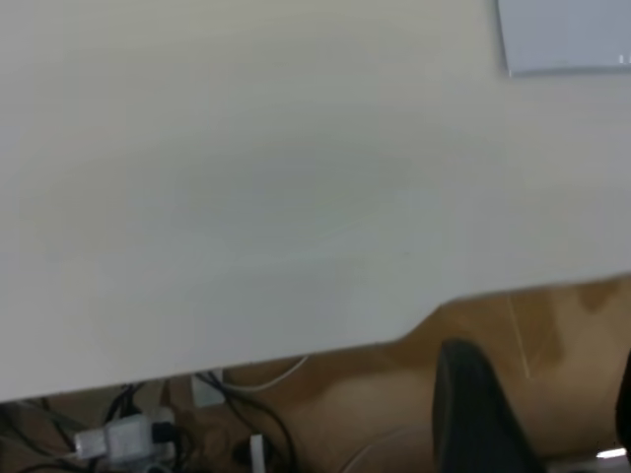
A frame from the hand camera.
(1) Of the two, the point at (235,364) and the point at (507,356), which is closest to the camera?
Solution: point at (235,364)
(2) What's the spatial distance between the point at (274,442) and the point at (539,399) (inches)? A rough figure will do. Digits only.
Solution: 23
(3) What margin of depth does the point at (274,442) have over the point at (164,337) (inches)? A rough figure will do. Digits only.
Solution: 32
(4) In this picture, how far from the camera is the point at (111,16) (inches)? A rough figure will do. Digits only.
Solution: 19
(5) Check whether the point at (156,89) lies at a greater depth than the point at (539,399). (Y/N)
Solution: N
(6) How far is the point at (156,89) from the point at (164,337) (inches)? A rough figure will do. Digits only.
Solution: 8
